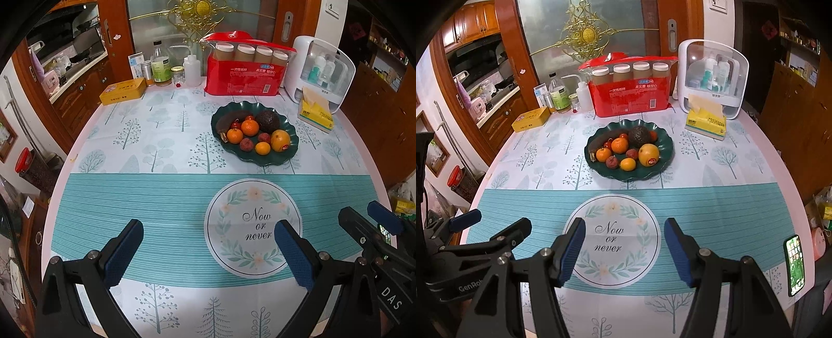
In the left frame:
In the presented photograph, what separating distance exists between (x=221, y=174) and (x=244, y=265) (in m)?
0.192

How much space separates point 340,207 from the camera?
29.6 cm

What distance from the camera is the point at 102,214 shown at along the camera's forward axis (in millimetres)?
286

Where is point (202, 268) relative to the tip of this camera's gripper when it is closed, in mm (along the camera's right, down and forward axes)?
(-7, 123, 113)

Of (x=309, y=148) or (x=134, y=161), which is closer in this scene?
(x=134, y=161)

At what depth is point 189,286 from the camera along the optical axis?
0.225 m

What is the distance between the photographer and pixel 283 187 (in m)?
0.327

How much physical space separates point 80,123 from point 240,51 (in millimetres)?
1456

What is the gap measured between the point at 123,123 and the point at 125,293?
1.518 feet

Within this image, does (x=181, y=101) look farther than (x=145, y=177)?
Yes

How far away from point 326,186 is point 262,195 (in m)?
0.193

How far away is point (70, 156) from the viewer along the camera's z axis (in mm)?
372

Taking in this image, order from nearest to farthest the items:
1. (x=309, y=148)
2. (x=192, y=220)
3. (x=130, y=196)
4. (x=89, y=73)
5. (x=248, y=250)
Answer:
(x=248, y=250), (x=192, y=220), (x=130, y=196), (x=309, y=148), (x=89, y=73)

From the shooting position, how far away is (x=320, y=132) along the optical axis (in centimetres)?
43.2

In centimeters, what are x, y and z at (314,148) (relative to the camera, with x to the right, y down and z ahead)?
(32.1, -8.3, 39.3)

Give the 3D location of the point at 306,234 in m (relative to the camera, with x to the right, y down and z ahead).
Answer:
(0.207, 0.120, 0.270)

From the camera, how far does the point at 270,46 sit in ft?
1.151

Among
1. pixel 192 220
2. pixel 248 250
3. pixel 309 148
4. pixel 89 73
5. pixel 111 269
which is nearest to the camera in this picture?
pixel 111 269

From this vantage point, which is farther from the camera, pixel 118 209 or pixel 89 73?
pixel 89 73

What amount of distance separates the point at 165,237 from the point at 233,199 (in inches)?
5.87

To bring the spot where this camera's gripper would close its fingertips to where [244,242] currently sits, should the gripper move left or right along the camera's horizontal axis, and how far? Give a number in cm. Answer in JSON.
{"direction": "right", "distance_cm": 6.8}

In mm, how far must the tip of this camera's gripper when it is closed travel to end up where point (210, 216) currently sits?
169

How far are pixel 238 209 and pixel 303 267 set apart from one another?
239 millimetres

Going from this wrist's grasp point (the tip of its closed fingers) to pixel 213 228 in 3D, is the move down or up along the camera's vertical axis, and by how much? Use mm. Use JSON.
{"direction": "down", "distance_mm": 61}

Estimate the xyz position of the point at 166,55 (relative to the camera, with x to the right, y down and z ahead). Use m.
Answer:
(-0.153, -0.461, 0.466)

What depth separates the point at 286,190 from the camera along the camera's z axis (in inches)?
12.69

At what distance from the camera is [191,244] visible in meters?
0.266
